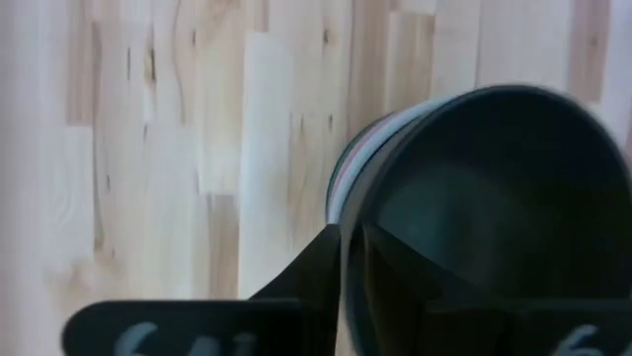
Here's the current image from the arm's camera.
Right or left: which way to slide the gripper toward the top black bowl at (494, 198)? Right
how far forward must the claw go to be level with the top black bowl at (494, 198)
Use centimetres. 7.2 centimetres
